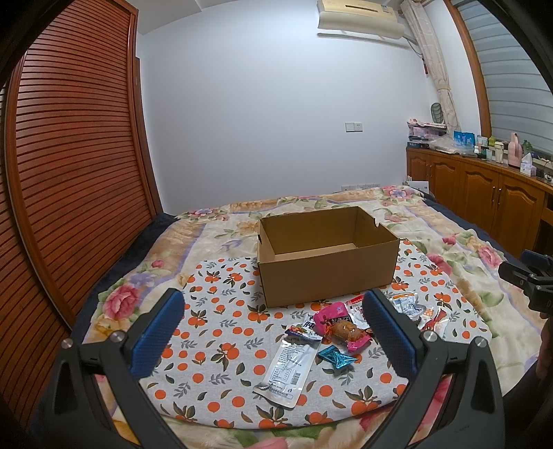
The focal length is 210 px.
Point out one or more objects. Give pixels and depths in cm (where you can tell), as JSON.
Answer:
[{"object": "light switch", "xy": [351, 128], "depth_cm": 174.4}, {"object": "slatted wooden wardrobe door", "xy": [69, 193]}, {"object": "white wall", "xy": [259, 121], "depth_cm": 171.6}, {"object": "air conditioner", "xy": [359, 19]}, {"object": "blinds", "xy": [504, 79]}, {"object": "tied curtain", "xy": [441, 76]}]

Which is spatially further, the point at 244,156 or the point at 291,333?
the point at 244,156

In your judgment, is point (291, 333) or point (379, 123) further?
point (379, 123)

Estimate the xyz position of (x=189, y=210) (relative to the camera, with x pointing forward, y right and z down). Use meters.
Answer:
(2.031, -0.866, -0.193)

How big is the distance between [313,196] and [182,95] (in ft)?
5.112

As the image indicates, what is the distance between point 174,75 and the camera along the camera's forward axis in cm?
145.5

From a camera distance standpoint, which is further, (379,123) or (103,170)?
(379,123)

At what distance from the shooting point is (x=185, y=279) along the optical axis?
0.588 m

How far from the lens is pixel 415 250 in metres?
0.560

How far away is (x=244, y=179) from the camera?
192.5cm

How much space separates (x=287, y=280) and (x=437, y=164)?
1.786 m

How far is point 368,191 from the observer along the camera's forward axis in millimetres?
1154

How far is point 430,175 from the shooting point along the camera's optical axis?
1.504 m

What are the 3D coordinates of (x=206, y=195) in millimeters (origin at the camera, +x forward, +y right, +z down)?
(1974, -665, -332)

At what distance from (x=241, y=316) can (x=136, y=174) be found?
0.846 m

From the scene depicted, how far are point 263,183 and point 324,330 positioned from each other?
1.732 m

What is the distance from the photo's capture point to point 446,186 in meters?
1.304

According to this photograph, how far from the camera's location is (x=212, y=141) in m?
1.770
